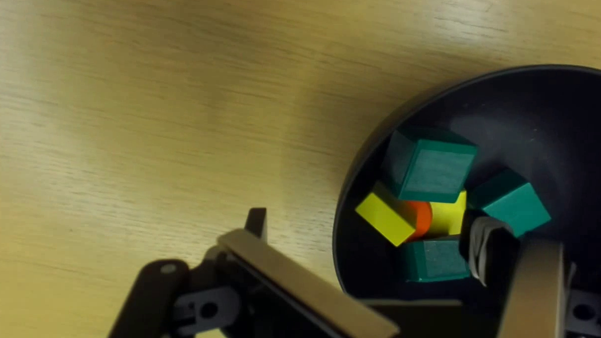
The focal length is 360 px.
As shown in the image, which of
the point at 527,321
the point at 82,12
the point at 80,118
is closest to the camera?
the point at 527,321

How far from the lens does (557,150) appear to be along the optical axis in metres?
0.22

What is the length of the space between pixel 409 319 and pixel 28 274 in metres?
0.31

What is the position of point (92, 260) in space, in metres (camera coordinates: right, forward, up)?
(-0.159, 0.276, -0.070)

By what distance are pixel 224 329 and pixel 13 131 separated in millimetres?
214

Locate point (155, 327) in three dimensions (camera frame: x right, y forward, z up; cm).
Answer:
(-3.3, 8.2, -3.6)

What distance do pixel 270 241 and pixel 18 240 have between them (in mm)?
189

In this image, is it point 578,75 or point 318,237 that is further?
point 318,237

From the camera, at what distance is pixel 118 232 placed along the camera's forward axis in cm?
26.5

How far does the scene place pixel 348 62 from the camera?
0.691 ft

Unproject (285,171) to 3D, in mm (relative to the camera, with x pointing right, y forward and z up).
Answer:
(-10, 241, -2)

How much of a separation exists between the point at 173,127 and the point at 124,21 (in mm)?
65

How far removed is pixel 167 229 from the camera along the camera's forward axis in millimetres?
262

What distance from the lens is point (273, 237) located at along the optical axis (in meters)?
0.26

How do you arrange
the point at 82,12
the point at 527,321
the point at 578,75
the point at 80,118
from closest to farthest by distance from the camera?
the point at 527,321 < the point at 578,75 < the point at 82,12 < the point at 80,118

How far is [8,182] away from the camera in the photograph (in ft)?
0.82

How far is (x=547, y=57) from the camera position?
0.21 m

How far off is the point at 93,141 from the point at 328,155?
153 millimetres

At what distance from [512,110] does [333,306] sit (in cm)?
18.4

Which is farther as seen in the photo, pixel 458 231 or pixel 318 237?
pixel 318 237

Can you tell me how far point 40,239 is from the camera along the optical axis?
0.882 feet

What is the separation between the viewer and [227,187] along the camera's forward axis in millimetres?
247

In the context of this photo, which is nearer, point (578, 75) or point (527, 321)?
point (527, 321)
